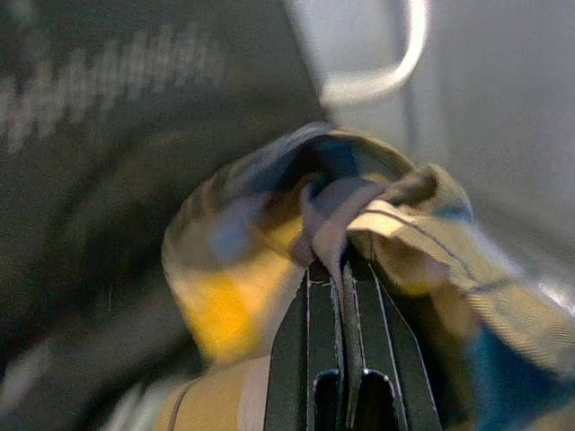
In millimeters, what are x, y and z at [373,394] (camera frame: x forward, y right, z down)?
(66, 15, 33)

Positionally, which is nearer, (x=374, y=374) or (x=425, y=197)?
(x=374, y=374)

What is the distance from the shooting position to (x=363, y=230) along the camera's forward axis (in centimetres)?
9.2

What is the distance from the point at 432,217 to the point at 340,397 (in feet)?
0.16

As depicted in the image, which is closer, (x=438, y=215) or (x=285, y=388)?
(x=285, y=388)

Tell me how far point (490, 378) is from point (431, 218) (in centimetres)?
3.7

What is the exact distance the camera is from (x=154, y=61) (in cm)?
24.7

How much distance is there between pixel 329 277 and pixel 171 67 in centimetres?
22.4

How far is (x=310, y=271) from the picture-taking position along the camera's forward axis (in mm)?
90

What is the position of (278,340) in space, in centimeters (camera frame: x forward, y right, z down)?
(7.3, -0.2, 2.5)

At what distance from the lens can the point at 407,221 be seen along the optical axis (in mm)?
91

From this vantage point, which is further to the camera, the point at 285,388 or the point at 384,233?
the point at 384,233

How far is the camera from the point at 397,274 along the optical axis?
0.290 feet

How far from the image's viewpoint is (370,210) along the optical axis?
0.332ft

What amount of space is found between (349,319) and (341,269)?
0.045ft

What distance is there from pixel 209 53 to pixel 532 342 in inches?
10.26

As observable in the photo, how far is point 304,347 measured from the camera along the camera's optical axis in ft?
0.24

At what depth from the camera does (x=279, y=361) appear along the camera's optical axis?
69mm

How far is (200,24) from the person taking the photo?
252 millimetres

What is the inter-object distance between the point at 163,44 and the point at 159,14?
0.02 meters

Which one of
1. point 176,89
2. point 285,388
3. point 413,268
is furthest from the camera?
point 176,89

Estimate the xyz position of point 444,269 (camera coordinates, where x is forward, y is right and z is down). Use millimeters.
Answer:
(85, 36, 13)

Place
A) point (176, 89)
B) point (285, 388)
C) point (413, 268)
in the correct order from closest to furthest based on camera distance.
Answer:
1. point (285, 388)
2. point (413, 268)
3. point (176, 89)
